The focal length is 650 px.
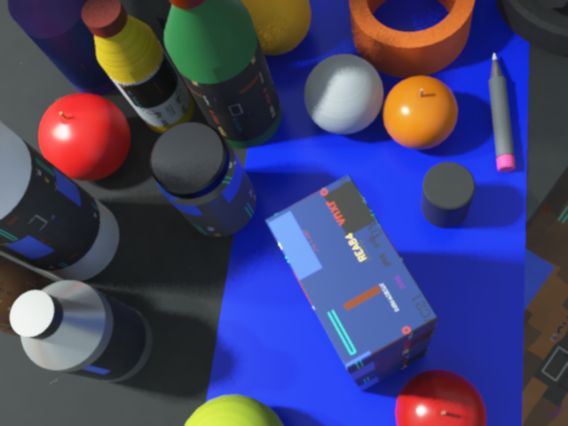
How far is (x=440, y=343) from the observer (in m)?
0.503

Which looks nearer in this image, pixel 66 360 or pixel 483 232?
pixel 66 360

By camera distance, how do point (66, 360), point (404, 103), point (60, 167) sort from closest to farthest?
1. point (66, 360)
2. point (404, 103)
3. point (60, 167)

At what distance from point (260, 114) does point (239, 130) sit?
2.4cm

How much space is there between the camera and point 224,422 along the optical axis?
1.446ft

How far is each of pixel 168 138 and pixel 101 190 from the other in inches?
5.72

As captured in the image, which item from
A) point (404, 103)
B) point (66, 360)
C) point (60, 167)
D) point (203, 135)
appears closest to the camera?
point (66, 360)

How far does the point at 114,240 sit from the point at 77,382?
12.2 centimetres

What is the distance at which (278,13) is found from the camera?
0.556m

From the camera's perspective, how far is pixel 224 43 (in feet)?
1.484

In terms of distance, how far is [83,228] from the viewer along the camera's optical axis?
51.4 centimetres

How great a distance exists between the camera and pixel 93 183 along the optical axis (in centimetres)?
60.0

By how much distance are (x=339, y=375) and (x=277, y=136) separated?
0.217m

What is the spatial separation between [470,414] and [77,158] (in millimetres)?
364

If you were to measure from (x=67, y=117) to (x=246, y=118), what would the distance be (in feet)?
0.490

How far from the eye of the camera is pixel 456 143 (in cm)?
55.5

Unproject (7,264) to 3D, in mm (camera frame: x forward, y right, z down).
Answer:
(472, -201, 37)

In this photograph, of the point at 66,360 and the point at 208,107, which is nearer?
the point at 66,360

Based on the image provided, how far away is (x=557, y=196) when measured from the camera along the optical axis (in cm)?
117.9

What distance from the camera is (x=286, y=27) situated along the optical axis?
1.844ft

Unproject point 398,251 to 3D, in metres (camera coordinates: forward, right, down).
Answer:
(0.532, 0.094, 0.032)

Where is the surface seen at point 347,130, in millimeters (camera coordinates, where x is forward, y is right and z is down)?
(541, 53, -68)
